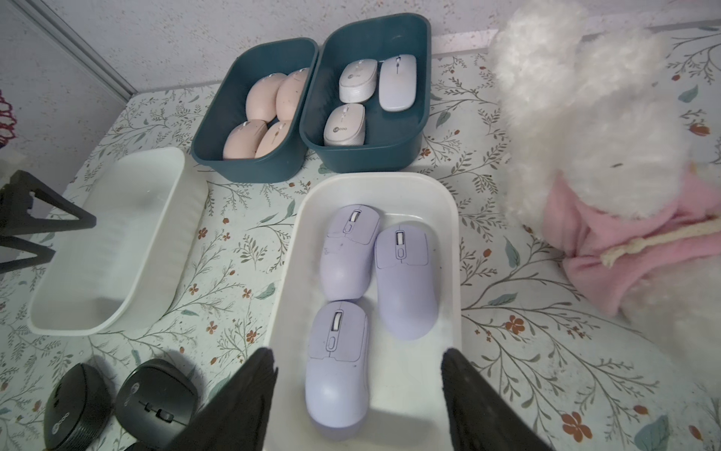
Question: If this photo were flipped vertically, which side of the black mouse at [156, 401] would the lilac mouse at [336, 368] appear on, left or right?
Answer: Right.

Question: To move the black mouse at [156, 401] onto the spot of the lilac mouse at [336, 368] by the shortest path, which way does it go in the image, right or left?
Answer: Right.

